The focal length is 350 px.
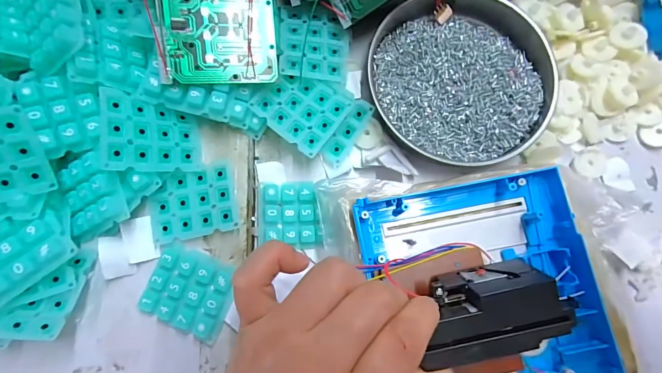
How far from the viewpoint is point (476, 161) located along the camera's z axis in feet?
0.852

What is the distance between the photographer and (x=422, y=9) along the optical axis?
0.902ft

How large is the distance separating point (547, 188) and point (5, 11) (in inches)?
14.42

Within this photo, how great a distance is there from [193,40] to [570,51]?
28.0 cm

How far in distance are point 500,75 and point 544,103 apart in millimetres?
38

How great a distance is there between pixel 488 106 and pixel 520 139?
33mm

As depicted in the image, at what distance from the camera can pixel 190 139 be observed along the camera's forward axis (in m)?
0.243

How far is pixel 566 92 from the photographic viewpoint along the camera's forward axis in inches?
10.29

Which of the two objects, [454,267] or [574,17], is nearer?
[454,267]

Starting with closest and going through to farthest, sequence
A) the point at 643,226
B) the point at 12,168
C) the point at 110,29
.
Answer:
1. the point at 12,168
2. the point at 110,29
3. the point at 643,226

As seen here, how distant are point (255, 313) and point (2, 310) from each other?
0.163 metres

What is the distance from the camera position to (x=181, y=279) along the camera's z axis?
232 millimetres

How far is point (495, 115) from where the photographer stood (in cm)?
26.0

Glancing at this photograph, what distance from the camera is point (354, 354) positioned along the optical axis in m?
0.140

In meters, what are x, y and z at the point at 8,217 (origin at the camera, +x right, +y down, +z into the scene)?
(-0.188, 0.018, 0.202)

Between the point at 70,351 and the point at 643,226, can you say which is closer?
the point at 70,351

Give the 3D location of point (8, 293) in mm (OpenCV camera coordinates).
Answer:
(-185, 61, 199)

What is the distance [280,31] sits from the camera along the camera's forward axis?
0.830 feet

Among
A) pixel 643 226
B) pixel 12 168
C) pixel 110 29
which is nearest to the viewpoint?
pixel 12 168

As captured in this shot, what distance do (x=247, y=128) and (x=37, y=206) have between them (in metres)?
0.134

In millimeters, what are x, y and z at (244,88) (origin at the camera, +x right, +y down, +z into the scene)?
(-60, -67, 239)

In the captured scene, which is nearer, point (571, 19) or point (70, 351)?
point (70, 351)

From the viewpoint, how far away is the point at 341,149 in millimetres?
260
